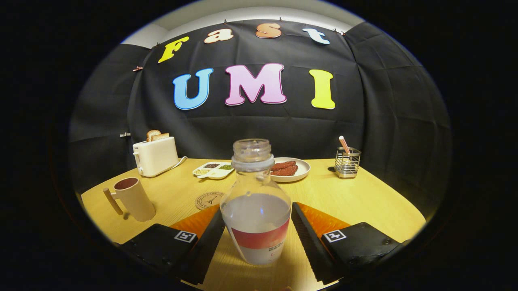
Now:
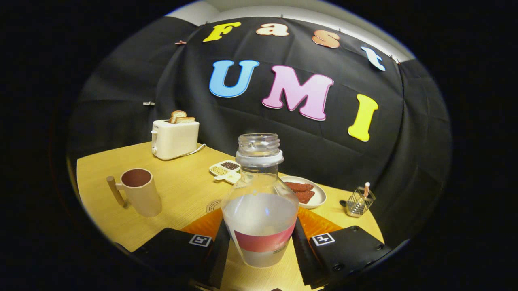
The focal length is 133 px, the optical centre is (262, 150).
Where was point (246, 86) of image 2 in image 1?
[207, 93]
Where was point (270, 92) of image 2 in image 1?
[230, 91]
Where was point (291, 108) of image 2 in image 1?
[253, 100]
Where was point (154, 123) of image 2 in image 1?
[134, 145]
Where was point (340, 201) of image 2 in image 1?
[328, 168]
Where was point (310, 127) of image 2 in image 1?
[275, 111]
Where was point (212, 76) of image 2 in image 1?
[175, 92]
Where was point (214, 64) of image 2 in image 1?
[174, 81]
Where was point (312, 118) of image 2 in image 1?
[274, 103]
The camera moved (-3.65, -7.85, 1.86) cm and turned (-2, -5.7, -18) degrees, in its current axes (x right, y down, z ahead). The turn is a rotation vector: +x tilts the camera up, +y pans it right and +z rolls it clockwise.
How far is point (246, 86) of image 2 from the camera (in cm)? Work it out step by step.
Match in image 1: (207, 93)
Lens distortion: too large to triangulate
Depth ≈ 67.5 cm
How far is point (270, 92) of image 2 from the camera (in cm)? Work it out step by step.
Match in image 1: (230, 91)
Lens distortion: too large to triangulate
Depth ≈ 65.4 cm
